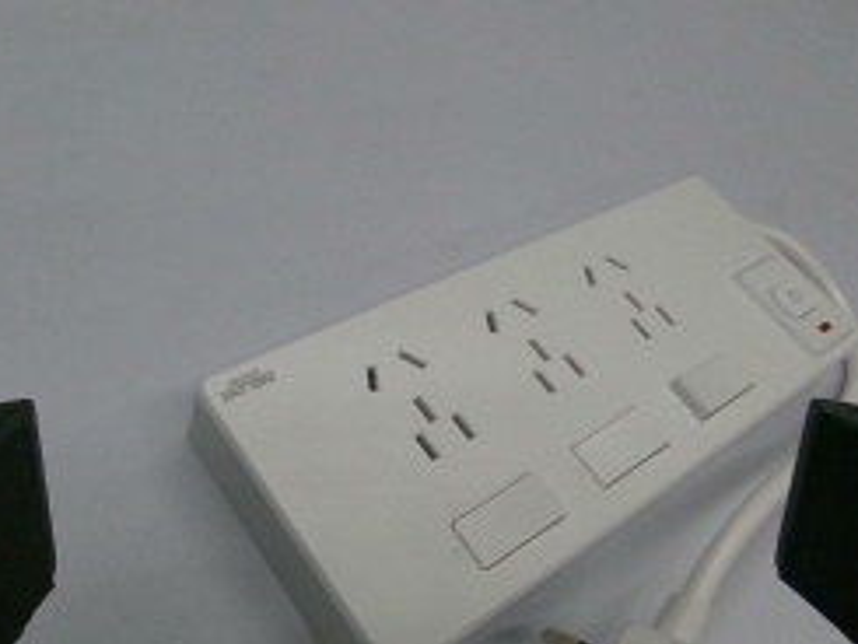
- Edge to edge, how wide is the power strip (centimetres)?
- Around 8.5 cm
- gripper aperture needed for the switch seen at <520, 512> (centimetres)?
- Around 1.4 cm
- what is distance of the power strip to the camera
(in centimetres)
- Around 19.5 cm
